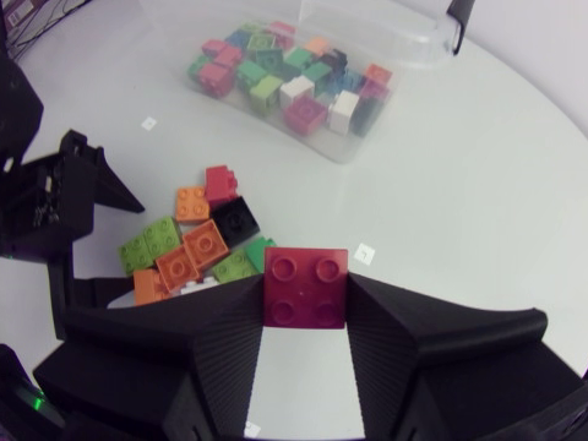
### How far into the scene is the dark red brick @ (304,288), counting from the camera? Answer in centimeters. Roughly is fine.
10 cm

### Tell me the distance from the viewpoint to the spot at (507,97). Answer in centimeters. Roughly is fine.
31 cm

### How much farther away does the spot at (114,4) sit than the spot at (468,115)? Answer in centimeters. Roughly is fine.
12 cm

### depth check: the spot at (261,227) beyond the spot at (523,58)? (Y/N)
N

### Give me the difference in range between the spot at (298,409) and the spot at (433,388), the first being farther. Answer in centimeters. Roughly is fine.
17 cm

